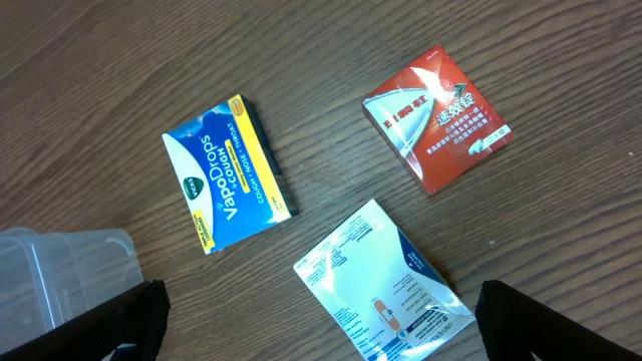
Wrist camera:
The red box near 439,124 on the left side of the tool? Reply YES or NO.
NO

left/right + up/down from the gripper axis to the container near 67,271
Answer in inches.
Move 6.8 in to the left and 3.1 in down.

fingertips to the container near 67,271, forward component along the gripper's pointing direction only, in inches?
The container near 67,271: 4.0 in.

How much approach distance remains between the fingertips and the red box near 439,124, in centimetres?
Approx. 15.8 cm.

